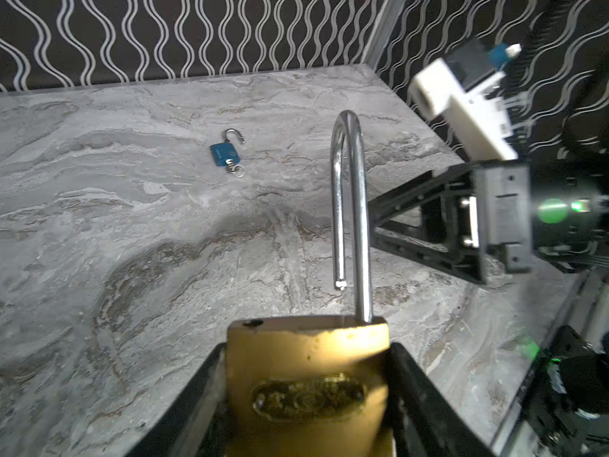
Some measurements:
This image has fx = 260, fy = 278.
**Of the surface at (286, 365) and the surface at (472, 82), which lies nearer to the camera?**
the surface at (286, 365)

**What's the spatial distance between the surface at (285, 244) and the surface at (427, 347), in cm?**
approximately 23.7 cm

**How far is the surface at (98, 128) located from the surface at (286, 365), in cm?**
approximately 47.0 cm

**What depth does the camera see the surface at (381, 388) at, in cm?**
approximately 8.2 cm

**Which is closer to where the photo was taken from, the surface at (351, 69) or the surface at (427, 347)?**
the surface at (427, 347)

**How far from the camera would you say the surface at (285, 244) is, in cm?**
approximately 37.4 cm

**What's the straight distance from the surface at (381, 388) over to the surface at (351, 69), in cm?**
approximately 77.9 cm

